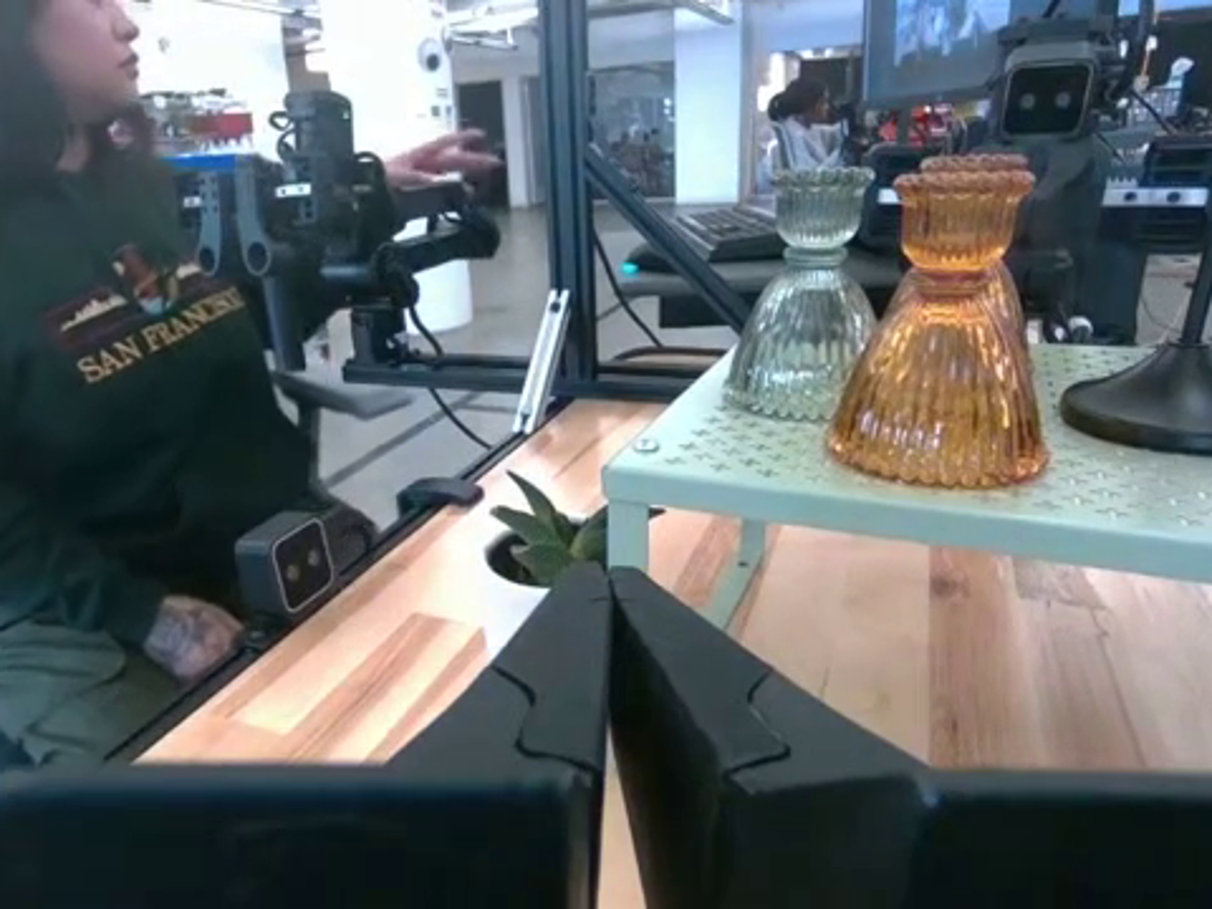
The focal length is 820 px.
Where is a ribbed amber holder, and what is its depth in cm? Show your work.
Pixel: (935, 427)
Edges: (936, 170), (936, 486)
Span in the image = 486 − 170 = 316 px
Real span ≈ 9.5 cm
Depth = focal length × real span / span in the image = 820 × 9.5 / 316 = 24.7 cm
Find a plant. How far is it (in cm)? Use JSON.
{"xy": [559, 541], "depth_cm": 35.7}
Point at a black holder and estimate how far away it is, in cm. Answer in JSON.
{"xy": [1175, 405], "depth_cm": 26.9}
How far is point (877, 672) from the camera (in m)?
0.387
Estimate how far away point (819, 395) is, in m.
0.320
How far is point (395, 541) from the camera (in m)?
0.546
